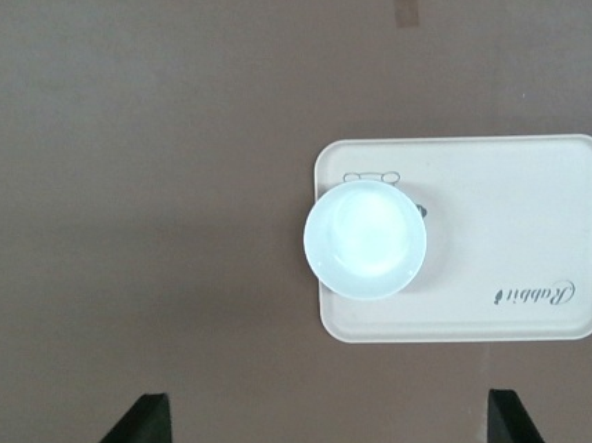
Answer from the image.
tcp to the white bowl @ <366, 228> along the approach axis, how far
392 millimeters from the fingertips.
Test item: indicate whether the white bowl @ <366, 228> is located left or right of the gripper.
Right, as far as I can tell.
